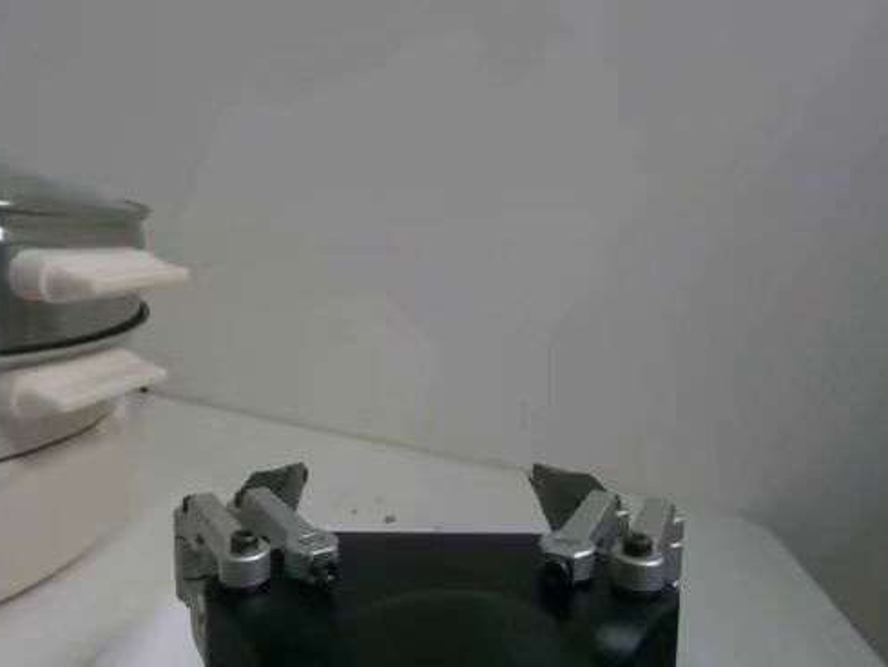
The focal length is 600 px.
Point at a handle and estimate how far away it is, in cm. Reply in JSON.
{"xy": [57, 276], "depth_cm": 27.9}
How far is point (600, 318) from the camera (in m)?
0.562
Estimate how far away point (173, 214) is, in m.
0.640
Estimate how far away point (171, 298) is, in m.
0.657
